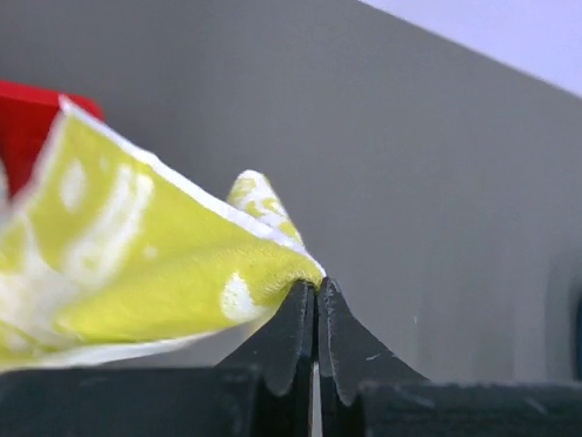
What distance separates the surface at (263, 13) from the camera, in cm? 56.8 centimeters
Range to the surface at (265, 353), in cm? 8.6 centimeters
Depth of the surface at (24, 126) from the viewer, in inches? 16.5 inches
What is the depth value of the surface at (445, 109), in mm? 620 millimeters
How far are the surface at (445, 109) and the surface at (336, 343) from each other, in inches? 23.3 inches
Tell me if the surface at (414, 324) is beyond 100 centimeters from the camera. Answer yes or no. No
